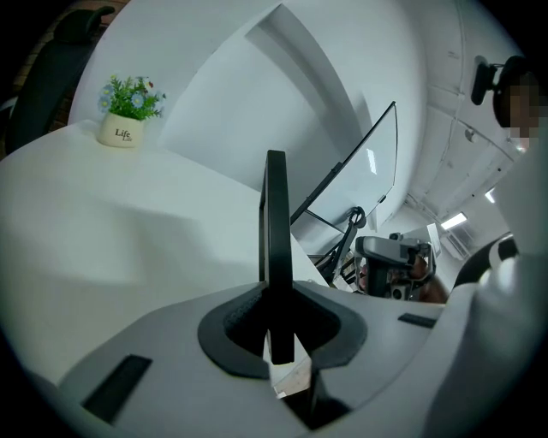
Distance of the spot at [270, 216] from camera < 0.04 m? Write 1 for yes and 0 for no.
0

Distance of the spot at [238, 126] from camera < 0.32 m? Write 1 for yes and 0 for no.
0

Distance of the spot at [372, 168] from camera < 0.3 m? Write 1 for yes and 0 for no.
0

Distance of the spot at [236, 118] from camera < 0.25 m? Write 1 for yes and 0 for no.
0

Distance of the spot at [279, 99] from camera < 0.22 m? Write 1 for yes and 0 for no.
0

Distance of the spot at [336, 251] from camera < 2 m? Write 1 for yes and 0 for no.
1

